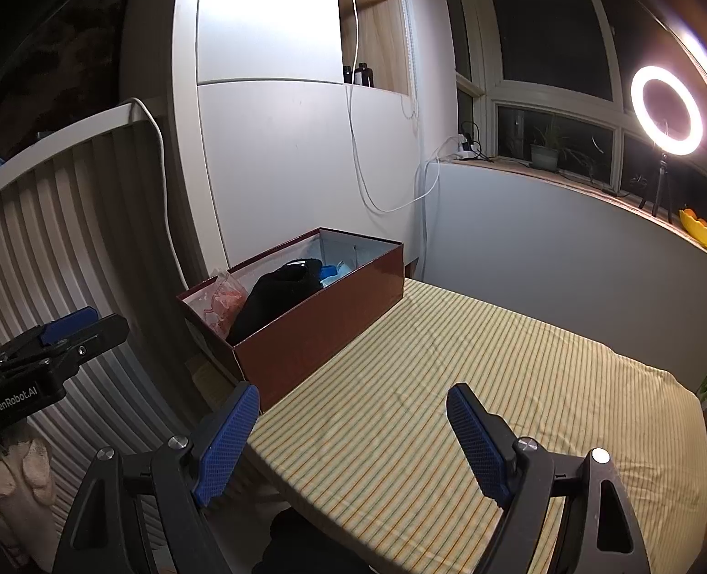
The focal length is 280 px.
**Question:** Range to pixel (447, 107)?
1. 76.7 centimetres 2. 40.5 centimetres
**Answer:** 1.

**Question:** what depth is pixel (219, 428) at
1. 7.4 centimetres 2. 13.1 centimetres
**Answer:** 1.

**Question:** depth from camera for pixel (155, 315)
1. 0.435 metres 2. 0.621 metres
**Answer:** 1.

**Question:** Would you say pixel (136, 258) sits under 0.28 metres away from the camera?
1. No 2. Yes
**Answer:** 1.

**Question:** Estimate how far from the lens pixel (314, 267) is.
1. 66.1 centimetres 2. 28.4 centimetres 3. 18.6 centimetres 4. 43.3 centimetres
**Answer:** 4.

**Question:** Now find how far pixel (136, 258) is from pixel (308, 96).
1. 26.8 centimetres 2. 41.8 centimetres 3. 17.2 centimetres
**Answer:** 2.

